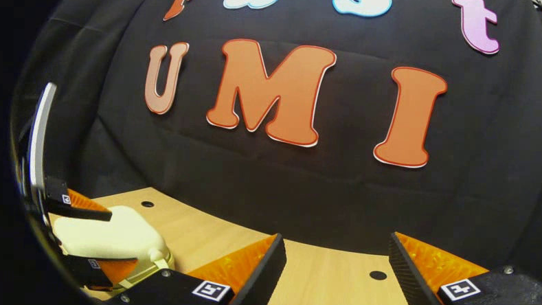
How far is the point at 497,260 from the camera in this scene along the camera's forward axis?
418mm

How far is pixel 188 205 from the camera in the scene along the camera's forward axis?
821mm

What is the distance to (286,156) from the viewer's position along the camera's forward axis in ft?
2.072

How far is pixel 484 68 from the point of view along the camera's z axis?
38.1cm

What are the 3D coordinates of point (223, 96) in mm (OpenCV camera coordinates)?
(-157, -193, 671)

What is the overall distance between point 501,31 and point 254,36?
2.838ft

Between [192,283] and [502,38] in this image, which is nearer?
[192,283]

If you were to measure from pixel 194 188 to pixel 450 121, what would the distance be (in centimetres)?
88.0

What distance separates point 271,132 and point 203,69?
357mm

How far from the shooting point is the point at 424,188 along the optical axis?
51.1cm

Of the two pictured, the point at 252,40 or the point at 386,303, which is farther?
the point at 252,40

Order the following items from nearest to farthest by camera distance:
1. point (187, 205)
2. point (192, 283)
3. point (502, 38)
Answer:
point (192, 283), point (502, 38), point (187, 205)

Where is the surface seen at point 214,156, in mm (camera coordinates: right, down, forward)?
(-189, 16, 721)

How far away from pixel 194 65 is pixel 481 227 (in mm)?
1187

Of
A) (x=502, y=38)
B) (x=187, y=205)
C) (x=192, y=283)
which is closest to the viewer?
(x=192, y=283)

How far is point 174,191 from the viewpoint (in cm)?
83.4

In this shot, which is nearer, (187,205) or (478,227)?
(478,227)

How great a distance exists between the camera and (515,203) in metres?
0.383

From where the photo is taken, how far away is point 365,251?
61.1cm

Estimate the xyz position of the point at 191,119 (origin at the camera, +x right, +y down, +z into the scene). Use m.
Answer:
(-0.284, -0.120, 0.733)

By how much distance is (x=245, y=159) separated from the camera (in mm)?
681

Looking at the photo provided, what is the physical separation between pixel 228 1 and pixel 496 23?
99.6cm

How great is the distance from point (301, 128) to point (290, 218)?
0.319 metres
